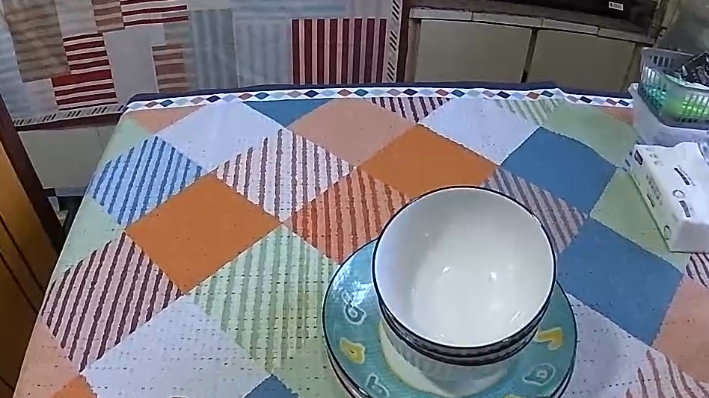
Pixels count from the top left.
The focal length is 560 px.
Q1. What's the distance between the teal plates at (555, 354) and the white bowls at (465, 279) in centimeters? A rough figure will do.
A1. approximately 10 cm

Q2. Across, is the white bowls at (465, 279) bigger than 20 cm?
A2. no

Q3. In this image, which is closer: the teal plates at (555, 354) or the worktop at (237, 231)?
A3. the teal plates

